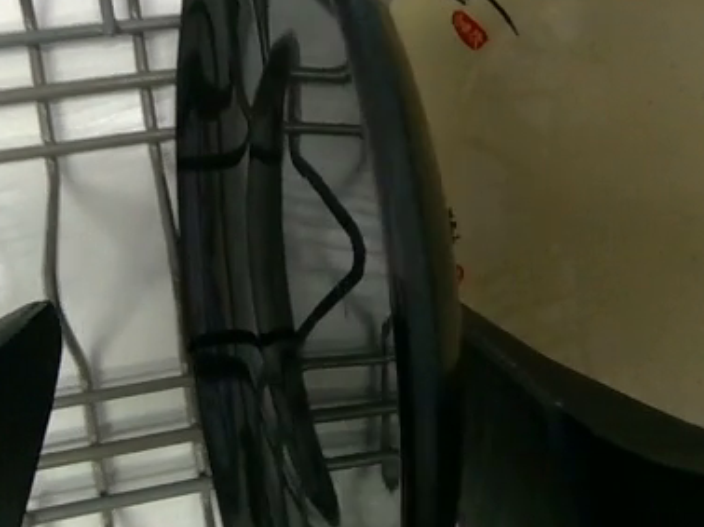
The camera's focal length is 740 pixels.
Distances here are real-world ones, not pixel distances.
The spot at pixel (142, 241) lies at a distance from the spot at pixel (561, 516) of about 14.8cm.
Relative to the camera, the spot at pixel (142, 241) sits at a depth of 20.5cm.
The camera sees the spot at pixel (192, 501) at a depth of 21.6cm.
